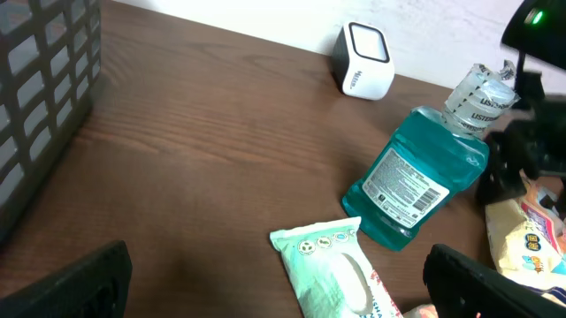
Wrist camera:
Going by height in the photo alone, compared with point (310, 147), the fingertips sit lower.
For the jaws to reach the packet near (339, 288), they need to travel 3.9 cm to the right, 10.0 cm down and 7.2 cm forward.
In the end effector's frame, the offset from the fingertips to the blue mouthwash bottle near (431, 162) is 11.6 cm to the right, 3.0 cm down and 13.3 cm forward.
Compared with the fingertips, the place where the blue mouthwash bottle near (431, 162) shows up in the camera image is higher.
